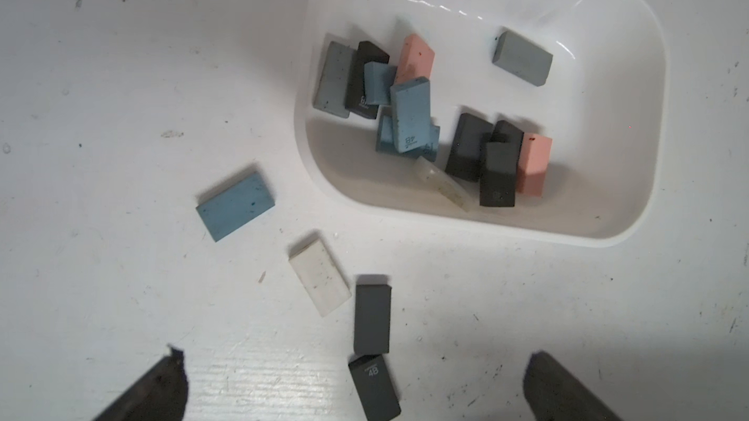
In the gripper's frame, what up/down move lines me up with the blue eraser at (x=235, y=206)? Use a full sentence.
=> For the arm to point straight at the blue eraser at (x=235, y=206), its up/down shift in the gripper's own frame is 3.6 centimeters down.
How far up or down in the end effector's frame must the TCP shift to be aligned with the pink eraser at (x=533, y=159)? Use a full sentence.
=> The TCP, moving up or down in the tool frame to center on the pink eraser at (x=533, y=159), needs to go 2.8 centimeters down.
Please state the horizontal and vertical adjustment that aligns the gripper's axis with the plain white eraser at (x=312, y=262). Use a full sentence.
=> Aligning the claw with the plain white eraser at (x=312, y=262) in gripper coordinates takes 2.6 centimeters left and 7.3 centimeters down.
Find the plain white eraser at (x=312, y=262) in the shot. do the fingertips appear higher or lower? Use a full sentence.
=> The fingertips are lower in the shot.
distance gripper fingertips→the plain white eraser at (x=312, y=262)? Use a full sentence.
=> The gap from the gripper tips to the plain white eraser at (x=312, y=262) is around 14.7 centimeters.
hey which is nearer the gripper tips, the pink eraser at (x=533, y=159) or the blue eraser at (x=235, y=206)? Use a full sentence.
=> Weighing the pink eraser at (x=533, y=159) against the blue eraser at (x=235, y=206), the one closer to the hand is the blue eraser.
